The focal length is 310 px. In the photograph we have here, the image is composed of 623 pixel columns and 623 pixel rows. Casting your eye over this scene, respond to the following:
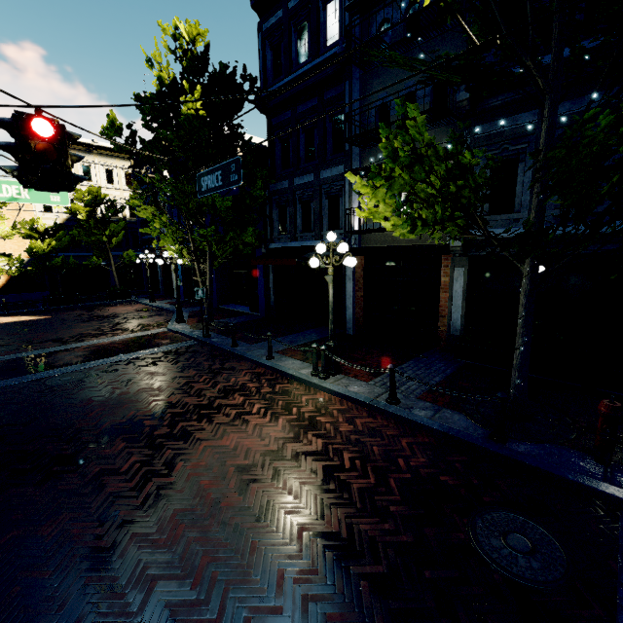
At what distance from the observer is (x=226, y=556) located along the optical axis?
3.49m

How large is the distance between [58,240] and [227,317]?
562 inches

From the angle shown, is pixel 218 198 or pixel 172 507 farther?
pixel 218 198

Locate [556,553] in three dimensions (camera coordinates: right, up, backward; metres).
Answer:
(2.70, -2.66, -3.43)

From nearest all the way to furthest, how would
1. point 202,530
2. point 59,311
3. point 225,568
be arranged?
point 225,568
point 202,530
point 59,311

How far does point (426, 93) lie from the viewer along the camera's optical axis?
9.58 meters

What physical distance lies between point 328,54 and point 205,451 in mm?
13451

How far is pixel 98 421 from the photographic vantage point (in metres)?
6.46

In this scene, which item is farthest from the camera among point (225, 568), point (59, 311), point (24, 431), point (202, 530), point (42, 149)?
point (59, 311)

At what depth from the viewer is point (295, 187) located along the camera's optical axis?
13844 mm

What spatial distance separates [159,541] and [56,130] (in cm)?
556

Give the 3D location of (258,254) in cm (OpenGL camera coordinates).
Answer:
(-272, 292, -1595)

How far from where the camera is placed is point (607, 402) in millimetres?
4512

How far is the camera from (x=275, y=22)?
43.5 feet

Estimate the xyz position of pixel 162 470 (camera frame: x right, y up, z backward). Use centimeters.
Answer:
(-236, -251, -491)

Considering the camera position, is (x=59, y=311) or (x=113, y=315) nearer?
(x=113, y=315)

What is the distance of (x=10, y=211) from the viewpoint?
963 inches

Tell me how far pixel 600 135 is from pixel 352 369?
685 cm

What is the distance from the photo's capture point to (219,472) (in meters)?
4.84

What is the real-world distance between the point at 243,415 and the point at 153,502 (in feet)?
8.05

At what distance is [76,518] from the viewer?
4043 millimetres

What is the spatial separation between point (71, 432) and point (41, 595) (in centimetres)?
354

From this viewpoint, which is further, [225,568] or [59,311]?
[59,311]
